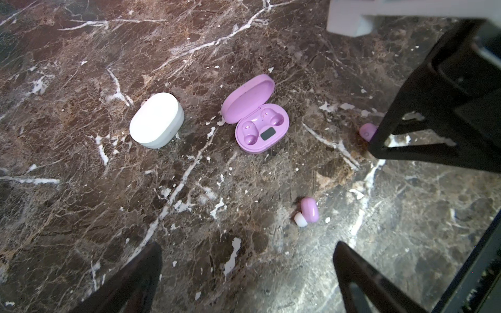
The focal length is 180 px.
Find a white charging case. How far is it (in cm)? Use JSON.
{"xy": [157, 120], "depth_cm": 18.5}
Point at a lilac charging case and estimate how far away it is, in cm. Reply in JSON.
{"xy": [261, 119], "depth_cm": 18.6}
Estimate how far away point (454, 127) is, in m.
0.100
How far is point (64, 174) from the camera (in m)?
0.201
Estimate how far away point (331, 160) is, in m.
0.186
